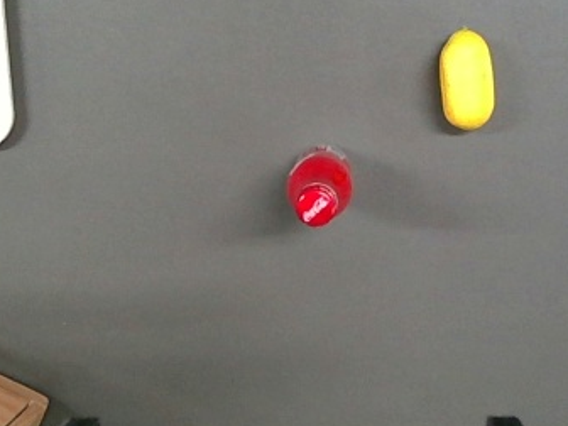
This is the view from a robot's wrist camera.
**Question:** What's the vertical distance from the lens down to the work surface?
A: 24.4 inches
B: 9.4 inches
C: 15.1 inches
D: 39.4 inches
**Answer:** A: 24.4 inches

